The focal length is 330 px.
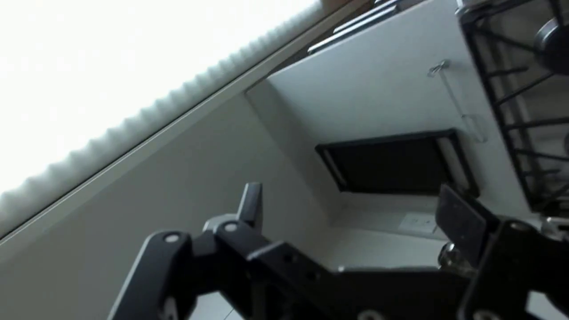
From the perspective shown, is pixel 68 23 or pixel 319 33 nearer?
pixel 68 23

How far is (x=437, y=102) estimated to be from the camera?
2.652 feet

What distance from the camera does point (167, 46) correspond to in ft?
3.524

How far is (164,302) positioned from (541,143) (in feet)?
2.907

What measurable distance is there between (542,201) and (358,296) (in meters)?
0.958

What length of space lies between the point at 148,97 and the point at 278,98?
43.9 centimetres

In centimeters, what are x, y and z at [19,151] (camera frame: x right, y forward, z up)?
(-68.7, 83.9, 2.5)

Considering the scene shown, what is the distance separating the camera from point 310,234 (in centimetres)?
127.6

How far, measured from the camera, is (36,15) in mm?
878

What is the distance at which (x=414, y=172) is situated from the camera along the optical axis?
3.184 feet

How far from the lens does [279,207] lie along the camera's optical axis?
1.205m

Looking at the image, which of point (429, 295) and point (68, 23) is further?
point (68, 23)

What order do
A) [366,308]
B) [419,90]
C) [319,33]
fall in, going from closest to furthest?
[366,308] < [419,90] < [319,33]

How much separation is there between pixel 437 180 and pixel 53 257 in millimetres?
1050

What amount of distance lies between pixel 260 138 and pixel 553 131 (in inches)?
32.32

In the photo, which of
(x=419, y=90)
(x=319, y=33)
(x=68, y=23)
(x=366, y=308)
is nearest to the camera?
(x=366, y=308)

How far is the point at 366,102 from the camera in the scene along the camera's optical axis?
94.9 centimetres

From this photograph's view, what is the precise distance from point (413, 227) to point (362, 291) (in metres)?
1.075

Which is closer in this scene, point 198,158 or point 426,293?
point 426,293

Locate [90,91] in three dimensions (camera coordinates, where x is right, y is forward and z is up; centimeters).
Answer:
(-56.6, 93.8, 19.9)

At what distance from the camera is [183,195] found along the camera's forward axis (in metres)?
1.017

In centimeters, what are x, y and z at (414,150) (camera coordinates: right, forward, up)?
(36.0, 91.8, 3.0)

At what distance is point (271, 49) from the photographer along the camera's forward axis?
131.7cm
